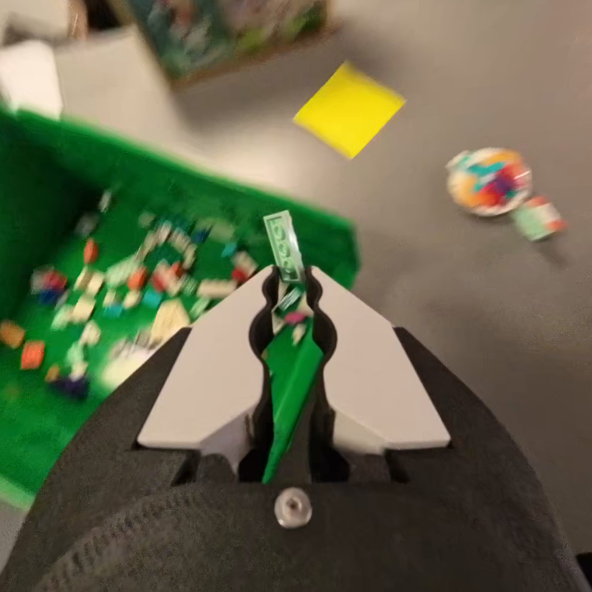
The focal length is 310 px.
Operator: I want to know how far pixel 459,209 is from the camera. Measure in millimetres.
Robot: ~285 millimetres.
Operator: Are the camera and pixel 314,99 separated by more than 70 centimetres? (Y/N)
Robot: N.
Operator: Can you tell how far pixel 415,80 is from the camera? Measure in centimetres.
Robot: ~31.9 centimetres.
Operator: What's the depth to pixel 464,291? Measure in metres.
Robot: ~0.268 metres.
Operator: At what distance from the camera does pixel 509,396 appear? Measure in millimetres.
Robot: ~247 millimetres.
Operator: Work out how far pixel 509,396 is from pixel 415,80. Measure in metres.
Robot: ~0.318 metres.
